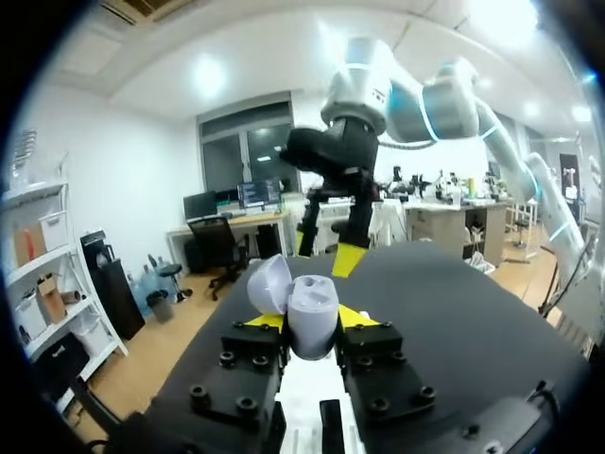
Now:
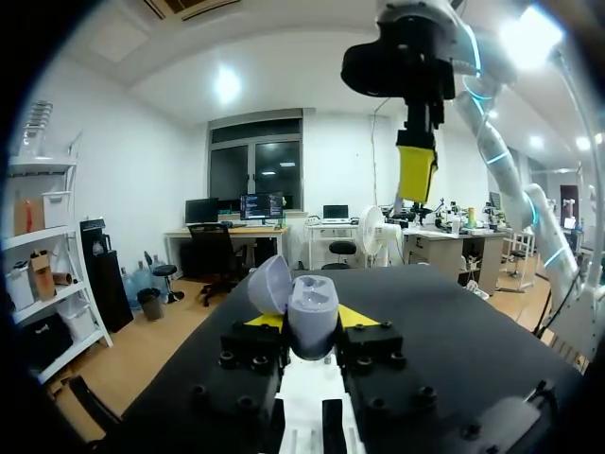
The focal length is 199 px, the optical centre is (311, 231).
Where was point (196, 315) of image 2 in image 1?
[205, 310]
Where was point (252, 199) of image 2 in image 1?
[249, 187]
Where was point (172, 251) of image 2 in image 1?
[176, 249]
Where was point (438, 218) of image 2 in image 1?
[438, 190]
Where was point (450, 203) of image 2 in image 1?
[449, 174]
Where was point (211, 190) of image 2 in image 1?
[207, 182]
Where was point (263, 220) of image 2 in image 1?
[262, 207]
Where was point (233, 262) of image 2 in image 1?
[237, 253]
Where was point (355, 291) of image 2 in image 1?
[359, 275]
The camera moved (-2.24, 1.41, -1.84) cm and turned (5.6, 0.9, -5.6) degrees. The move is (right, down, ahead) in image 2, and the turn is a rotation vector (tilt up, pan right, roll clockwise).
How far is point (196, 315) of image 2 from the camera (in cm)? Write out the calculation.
In image 1: (205, 310)
Lens distortion: too large to triangulate
Depth: about 156.8 cm
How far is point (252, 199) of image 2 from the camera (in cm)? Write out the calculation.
In image 1: (249, 187)
Lens distortion: small
Corrected for the turn = (249, 187) rotated by (-5.6, -0.9, 5.6) degrees = (250, 201)
Disparity in x = 250 - 252 = -2 px, too small to triangulate
Depth: about 240.8 cm
